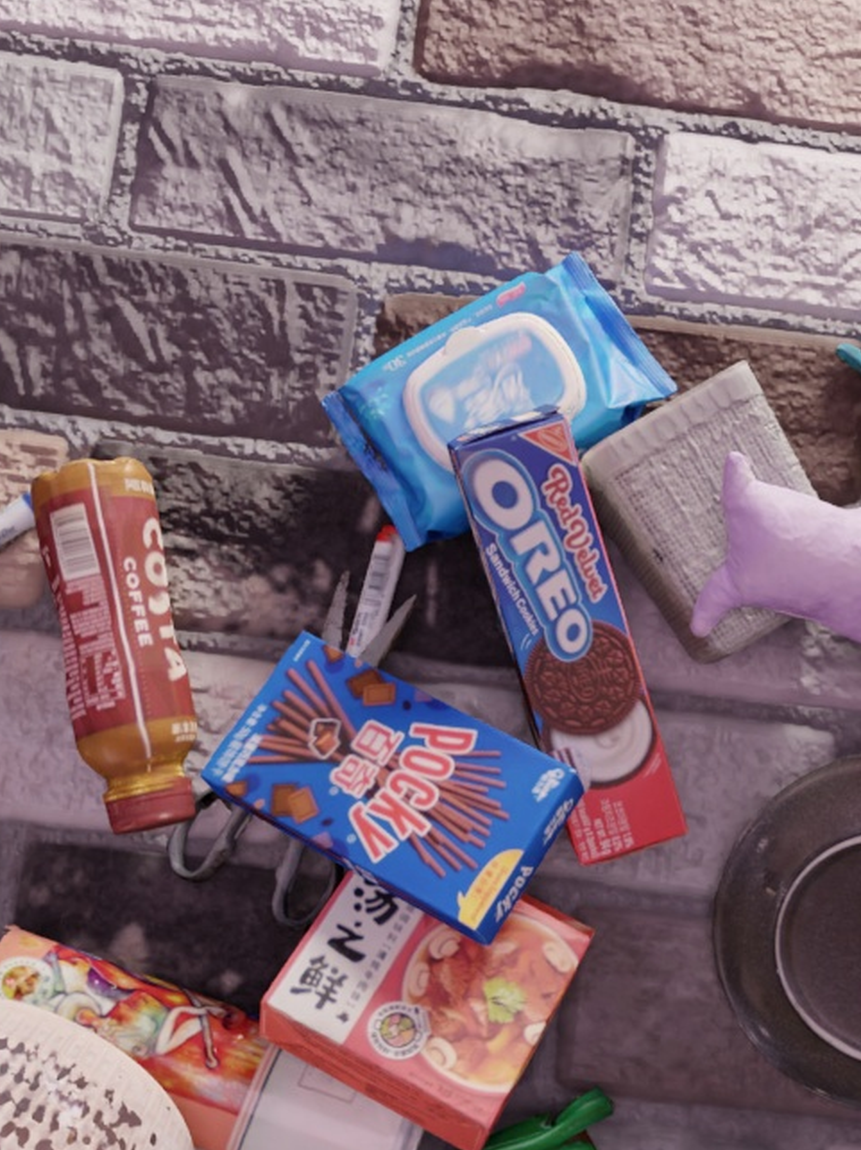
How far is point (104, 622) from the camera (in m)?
0.756
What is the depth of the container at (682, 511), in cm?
78.7
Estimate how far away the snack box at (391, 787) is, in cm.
74.3
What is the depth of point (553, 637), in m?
0.738
